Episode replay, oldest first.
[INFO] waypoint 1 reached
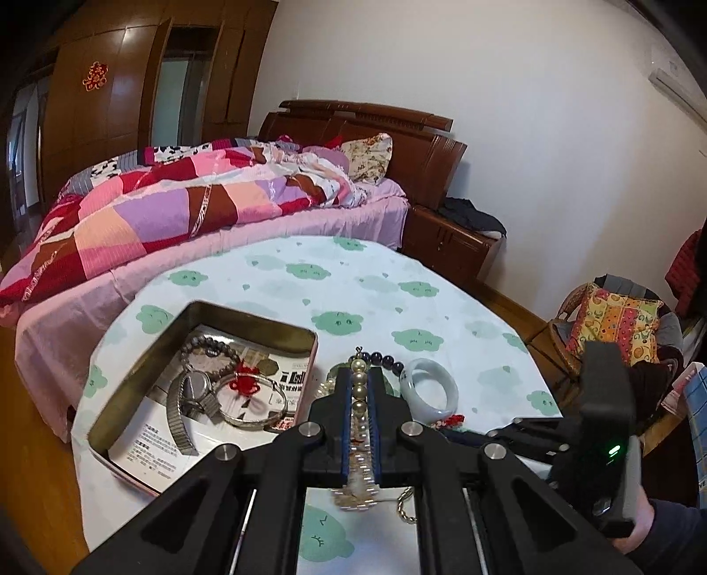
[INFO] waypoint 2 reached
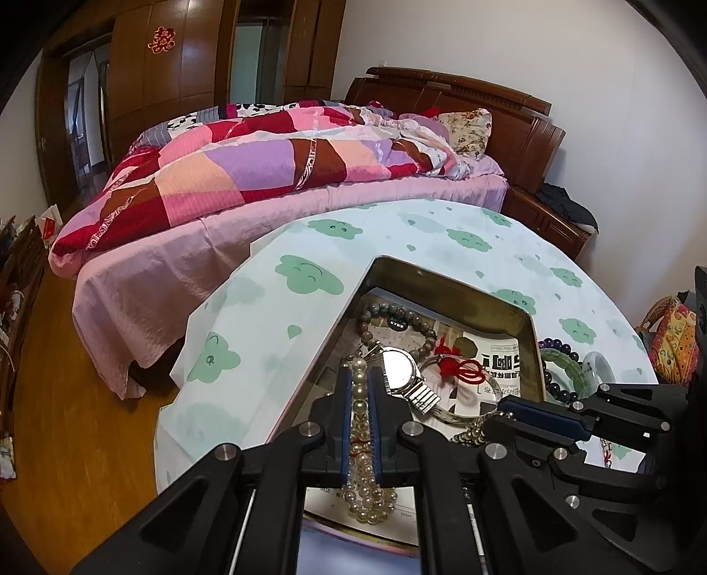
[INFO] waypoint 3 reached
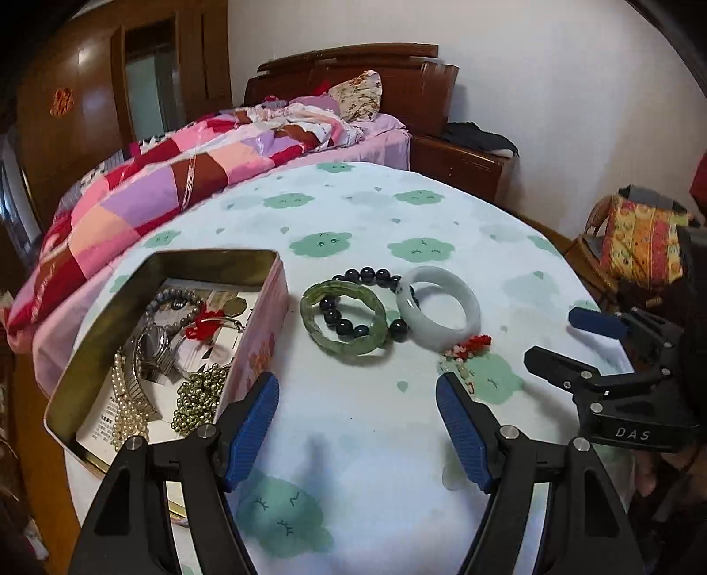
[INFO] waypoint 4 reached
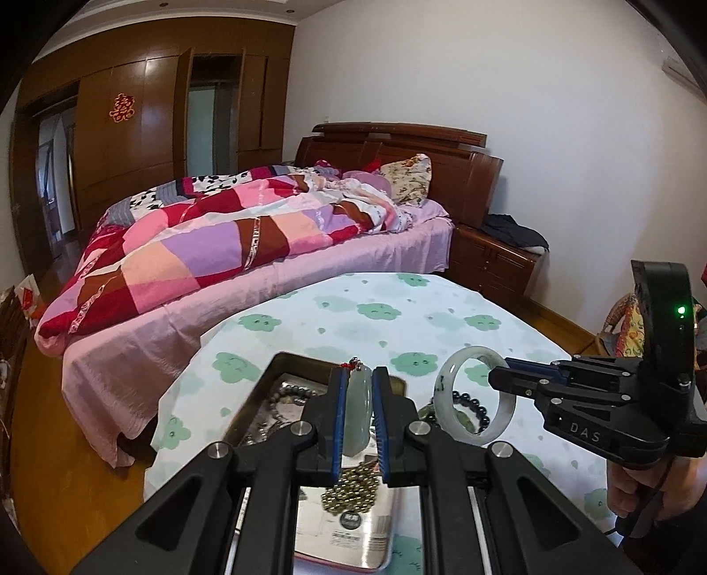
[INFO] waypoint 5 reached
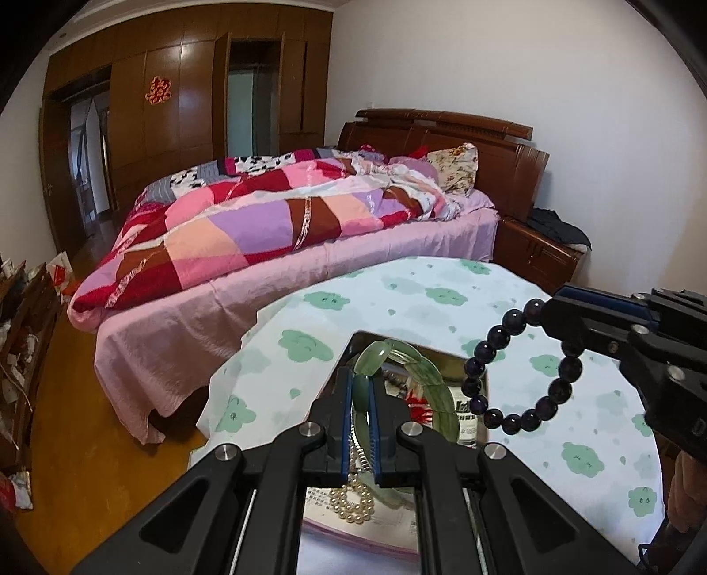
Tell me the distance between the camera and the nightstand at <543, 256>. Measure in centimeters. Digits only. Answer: 119.6
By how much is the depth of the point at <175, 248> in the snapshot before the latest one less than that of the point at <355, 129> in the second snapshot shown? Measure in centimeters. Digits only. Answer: 30.3
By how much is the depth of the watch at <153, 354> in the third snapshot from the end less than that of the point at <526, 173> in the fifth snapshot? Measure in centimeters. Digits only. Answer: 106.8
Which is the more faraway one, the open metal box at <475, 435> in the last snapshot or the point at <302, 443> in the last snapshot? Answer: open metal box at <475, 435> in the last snapshot
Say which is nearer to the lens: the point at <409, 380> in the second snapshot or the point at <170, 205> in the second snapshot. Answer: point at <409, 380> in the second snapshot
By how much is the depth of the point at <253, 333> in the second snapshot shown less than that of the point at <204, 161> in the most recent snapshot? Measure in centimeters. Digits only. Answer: 214.7
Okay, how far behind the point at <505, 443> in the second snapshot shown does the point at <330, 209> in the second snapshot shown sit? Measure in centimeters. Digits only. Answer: 63.7
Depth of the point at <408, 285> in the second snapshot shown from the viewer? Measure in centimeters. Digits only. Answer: 23.3
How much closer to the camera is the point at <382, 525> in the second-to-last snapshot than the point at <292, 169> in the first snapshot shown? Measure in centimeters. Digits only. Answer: 103.6
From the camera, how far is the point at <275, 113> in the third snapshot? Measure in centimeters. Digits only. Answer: 117.8
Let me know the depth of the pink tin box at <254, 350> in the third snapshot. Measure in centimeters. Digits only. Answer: 15.5
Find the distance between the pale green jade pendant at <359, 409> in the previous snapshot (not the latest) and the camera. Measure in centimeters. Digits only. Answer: 11.4
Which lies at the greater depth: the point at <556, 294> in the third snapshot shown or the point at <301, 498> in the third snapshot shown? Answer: point at <556, 294> in the third snapshot shown
